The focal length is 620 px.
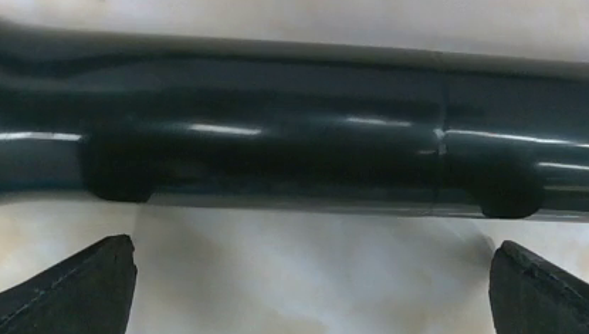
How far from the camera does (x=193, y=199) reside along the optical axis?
12.4 centimetres

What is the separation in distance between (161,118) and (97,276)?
37mm

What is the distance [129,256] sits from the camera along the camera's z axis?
14.7 centimetres

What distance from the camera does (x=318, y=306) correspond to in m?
0.156

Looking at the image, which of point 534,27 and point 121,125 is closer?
point 121,125

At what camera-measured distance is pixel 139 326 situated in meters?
0.159

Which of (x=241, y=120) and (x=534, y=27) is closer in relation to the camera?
(x=241, y=120)

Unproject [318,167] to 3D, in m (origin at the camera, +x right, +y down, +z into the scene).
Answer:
(0.005, 0.000, 0.117)

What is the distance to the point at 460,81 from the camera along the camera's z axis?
118mm

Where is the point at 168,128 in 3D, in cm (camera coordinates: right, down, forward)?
(-2.3, -0.7, 11.4)

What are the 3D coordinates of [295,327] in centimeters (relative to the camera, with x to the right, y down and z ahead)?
(0.0, 4.1, 15.6)

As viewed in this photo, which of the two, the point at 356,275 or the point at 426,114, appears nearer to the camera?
the point at 426,114

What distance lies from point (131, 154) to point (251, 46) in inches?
1.25

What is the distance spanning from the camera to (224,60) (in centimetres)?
11.9

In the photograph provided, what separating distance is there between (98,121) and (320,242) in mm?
65

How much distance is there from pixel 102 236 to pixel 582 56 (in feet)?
0.420

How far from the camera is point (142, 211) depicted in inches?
6.21

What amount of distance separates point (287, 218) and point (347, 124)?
0.047 m

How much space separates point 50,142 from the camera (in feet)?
0.379

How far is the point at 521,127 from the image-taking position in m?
0.115
